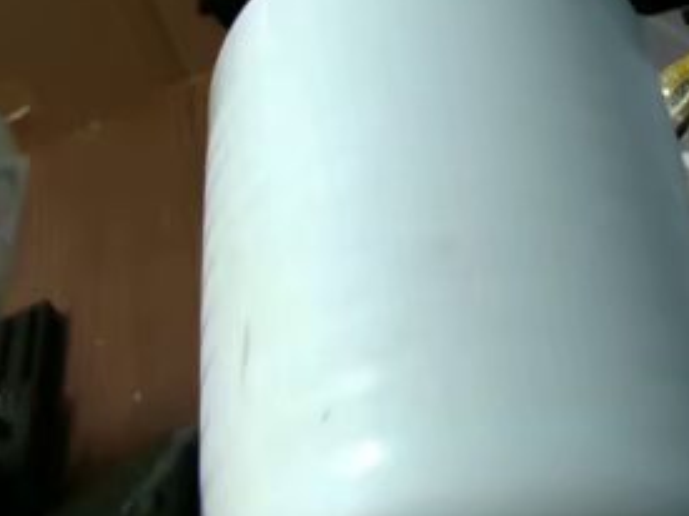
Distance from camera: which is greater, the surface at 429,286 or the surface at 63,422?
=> the surface at 63,422
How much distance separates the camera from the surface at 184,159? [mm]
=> 855 mm
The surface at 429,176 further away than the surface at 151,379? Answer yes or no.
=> no
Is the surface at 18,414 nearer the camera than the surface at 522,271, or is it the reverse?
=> the surface at 522,271
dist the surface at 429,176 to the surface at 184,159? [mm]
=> 790 mm
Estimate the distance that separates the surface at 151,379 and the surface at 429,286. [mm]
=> 551 mm
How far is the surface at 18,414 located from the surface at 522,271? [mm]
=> 564 mm
